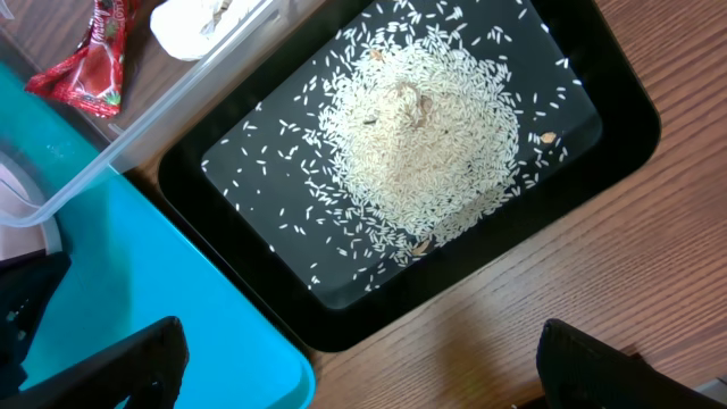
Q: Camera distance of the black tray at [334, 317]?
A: The black tray at [334, 317] sits about 307 millimetres away.
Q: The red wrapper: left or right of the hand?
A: Left for the red wrapper.
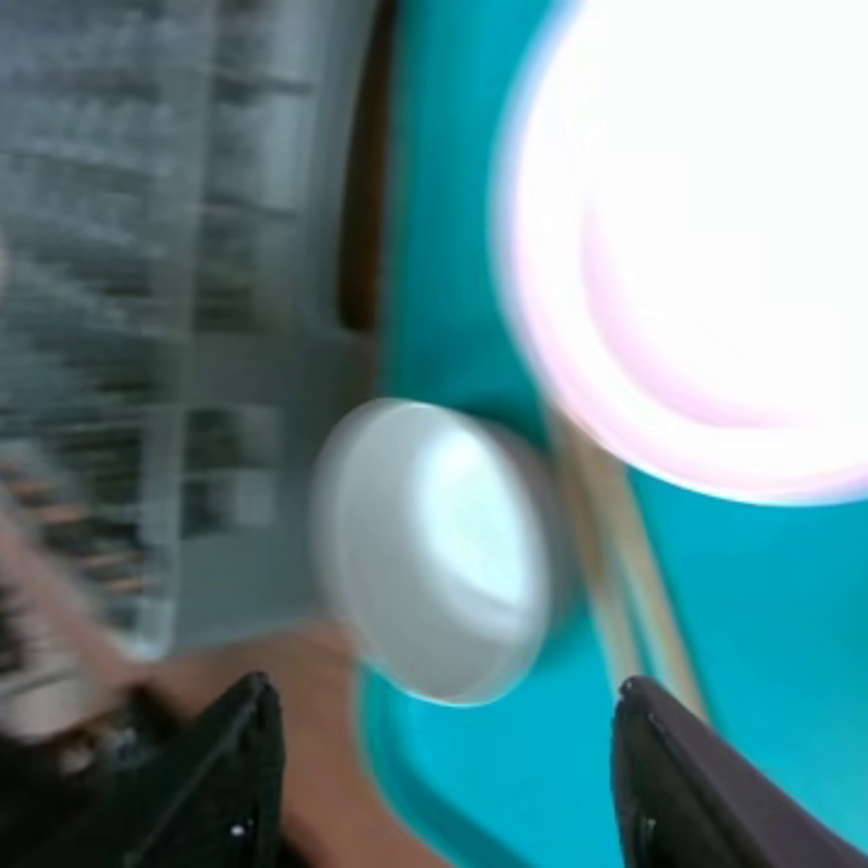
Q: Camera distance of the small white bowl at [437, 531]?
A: The small white bowl sits about 365 millimetres away.
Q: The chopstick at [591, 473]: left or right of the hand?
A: Right for the chopstick at [591, 473].
